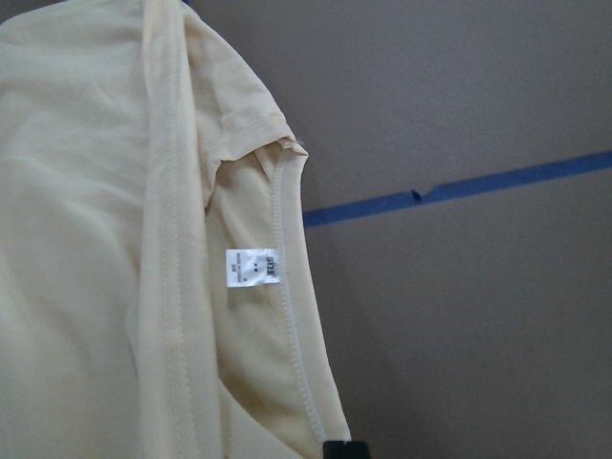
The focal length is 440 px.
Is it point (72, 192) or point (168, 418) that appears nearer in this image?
point (168, 418)

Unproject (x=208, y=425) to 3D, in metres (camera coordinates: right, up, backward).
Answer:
(-0.041, -0.082, -0.183)

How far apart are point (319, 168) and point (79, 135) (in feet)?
0.486

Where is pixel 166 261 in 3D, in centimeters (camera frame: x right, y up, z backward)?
(-6.7, -1.6, -21.2)

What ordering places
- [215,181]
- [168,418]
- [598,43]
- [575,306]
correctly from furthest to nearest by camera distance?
[598,43] > [215,181] > [575,306] > [168,418]

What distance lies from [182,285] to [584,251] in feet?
0.648

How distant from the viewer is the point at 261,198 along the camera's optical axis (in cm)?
23.3

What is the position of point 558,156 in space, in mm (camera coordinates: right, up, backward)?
(137, 39, -241)

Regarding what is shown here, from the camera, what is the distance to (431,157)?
25.2 centimetres

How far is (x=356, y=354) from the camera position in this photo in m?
0.213

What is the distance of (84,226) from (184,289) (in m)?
0.079

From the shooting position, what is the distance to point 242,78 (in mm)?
260

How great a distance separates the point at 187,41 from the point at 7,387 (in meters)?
0.218

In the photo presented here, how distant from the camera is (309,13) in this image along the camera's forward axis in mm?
314

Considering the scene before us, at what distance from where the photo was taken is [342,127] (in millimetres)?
270

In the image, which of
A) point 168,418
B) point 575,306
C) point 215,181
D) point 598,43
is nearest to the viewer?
point 168,418

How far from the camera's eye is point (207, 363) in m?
0.194

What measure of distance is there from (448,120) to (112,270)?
0.206 metres

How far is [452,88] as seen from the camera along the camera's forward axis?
27.0 cm

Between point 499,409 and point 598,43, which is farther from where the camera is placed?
point 598,43

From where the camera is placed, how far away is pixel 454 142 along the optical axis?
25.4 cm

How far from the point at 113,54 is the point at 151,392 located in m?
0.217
